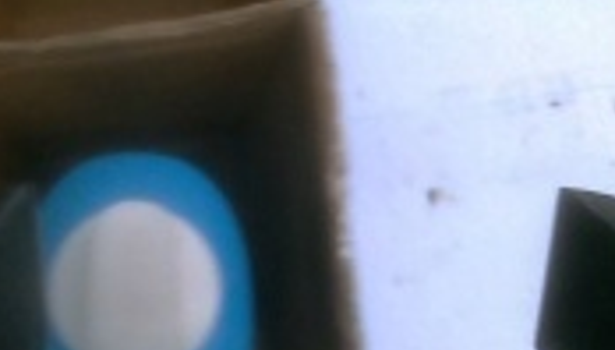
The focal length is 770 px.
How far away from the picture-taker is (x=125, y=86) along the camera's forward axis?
0.217 m

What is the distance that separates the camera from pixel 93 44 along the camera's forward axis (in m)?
0.178

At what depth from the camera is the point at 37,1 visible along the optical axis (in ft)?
1.113

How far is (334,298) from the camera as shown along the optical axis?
18.2cm

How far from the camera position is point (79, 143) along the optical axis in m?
0.277

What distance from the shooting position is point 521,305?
14.22 inches

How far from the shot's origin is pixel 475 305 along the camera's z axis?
35.7cm

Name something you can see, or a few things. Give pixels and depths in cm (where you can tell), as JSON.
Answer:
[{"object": "cardboard divider", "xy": [114, 40], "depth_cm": 17.8}, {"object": "blue bottle", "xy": [143, 330]}]

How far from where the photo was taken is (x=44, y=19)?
0.340 m

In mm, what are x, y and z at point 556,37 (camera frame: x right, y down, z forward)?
(117, -66, 387)

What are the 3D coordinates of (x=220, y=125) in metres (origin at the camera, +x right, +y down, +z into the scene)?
(-0.034, -0.019, 0.297)

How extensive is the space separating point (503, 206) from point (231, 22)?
21.8 cm

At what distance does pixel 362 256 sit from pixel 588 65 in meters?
0.145
